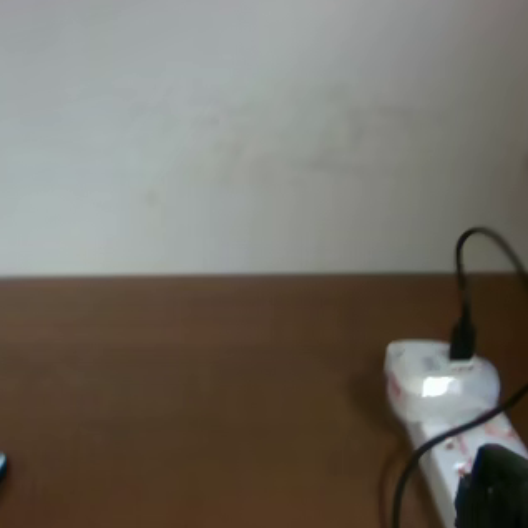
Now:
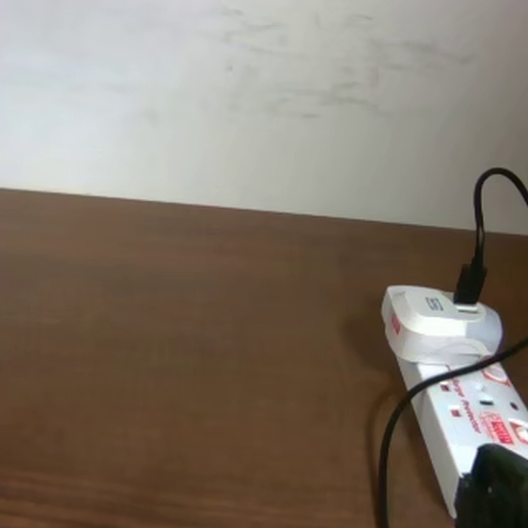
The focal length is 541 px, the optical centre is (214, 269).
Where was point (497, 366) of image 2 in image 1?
[500, 416]
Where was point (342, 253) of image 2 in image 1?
[344, 310]
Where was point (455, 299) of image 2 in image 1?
[451, 356]
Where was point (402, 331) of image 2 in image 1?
[402, 393]
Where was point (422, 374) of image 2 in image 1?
[426, 433]
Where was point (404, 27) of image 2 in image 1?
[377, 94]
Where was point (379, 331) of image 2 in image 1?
[382, 390]
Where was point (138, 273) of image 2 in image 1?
[150, 351]
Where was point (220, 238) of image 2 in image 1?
[225, 307]
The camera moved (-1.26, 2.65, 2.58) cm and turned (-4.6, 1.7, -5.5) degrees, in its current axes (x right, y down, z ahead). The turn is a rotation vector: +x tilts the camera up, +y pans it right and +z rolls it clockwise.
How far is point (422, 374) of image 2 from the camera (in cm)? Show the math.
Same point in image 1: (426, 433)
Lens distortion: small
Corrected for the turn = (426, 433) rotated by (4.6, -1.7, 5.5) degrees = (389, 403)
Shift in x = 389 − 422 = -33 px
Pixels from centre = 389 − 214 = 175 px
Depth = (focal length × move right − pixels from centre × move ahead) / shift = (541 × (-1.26) − 175 × 2.58) / (-33) = (-681.66 − 451.5) / (-33) = -1133.16 / (-33) = 34.3 cm
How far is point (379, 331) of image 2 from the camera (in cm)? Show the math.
Same point in image 1: (382, 390)
Lens distortion: small
Corrected for the turn = (382, 390) rotated by (4.6, -1.7, 5.5) degrees = (352, 359)
Shift in y = 359 − 331 = 28 px
Pixels from centre = 359 − 269 = 90 px
Depth = (focal length × move down − pixels from centre × move ahead) / shift = (541 × 2.65 − 90 × 2.58) / 28 = (1433.65 − 232.2) / 28 = 1201.45 / 28 = 42.9 cm
